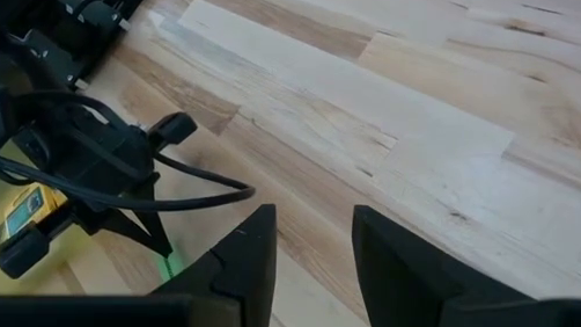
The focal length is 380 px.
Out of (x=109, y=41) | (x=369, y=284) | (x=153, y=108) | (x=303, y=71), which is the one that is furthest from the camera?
(x=109, y=41)

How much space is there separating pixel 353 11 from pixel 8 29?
0.417 meters

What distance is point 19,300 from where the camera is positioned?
3.7cm

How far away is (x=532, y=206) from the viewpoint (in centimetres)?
25.5

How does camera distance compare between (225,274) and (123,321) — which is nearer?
(123,321)

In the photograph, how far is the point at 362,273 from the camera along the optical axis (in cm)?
9.6

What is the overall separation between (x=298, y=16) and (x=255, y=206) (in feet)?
0.693

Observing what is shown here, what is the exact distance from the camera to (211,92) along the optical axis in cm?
42.4

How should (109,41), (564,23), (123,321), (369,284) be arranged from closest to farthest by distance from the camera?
(123,321) < (369,284) < (564,23) < (109,41)

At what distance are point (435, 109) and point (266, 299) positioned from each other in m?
0.262

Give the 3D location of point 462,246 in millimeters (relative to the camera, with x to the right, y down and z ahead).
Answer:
(119, 57, 265)

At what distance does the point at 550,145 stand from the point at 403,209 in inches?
4.26

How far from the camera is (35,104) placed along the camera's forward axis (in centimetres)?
25.6

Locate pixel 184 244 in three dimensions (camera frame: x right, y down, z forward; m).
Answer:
(-0.104, 0.079, 0.367)

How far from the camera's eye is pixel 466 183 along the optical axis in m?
0.277

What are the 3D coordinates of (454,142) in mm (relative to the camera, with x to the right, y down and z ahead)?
(126, -17, 292)

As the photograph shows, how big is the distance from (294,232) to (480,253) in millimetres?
141

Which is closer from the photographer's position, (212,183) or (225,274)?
(225,274)

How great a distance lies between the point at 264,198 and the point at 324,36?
175 mm

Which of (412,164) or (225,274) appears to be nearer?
(225,274)

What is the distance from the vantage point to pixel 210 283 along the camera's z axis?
63mm

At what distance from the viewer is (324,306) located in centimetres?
29.0

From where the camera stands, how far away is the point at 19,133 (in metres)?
0.265
